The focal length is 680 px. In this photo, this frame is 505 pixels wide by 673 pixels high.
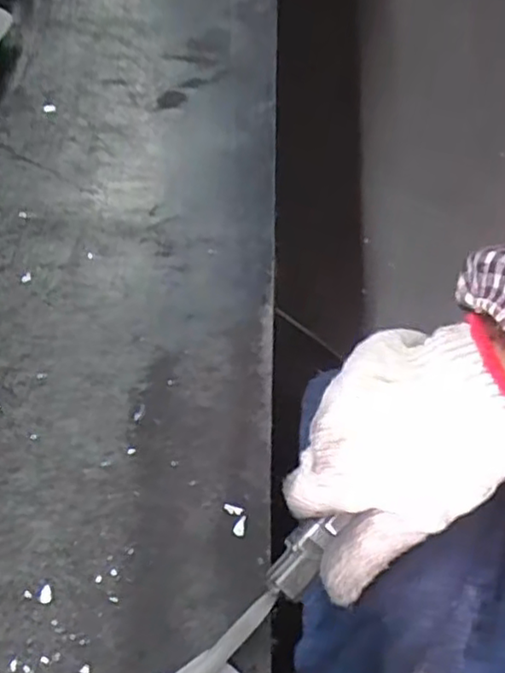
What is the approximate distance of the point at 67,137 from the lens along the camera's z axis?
44.8 centimetres

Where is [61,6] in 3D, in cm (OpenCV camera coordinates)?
(-12.8, -22.0, 47.6)

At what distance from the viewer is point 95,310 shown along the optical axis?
415mm

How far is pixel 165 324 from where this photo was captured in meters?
0.414

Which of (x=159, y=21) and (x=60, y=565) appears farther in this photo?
(x=159, y=21)

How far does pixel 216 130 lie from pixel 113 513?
252 millimetres

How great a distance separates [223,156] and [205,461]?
0.646 feet

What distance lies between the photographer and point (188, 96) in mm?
457

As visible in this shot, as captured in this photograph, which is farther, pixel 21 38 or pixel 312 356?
pixel 312 356

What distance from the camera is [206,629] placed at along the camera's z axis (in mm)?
366

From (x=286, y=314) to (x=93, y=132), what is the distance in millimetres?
691

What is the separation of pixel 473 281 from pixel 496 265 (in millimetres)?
16

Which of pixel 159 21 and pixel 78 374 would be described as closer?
pixel 78 374

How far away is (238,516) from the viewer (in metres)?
0.384

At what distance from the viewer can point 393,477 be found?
326mm

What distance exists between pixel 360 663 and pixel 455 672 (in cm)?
5.8

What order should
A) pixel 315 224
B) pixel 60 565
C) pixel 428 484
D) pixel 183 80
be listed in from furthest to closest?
pixel 315 224
pixel 183 80
pixel 60 565
pixel 428 484

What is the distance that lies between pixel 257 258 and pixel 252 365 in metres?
0.068

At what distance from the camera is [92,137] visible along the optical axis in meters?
0.449

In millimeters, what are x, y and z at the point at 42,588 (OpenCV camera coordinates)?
(-117, 139, 364)

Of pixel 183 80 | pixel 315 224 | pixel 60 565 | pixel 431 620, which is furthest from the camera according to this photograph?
pixel 315 224

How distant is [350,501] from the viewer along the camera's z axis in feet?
1.097

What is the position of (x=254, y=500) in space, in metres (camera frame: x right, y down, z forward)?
(0.001, 0.094, 0.386)
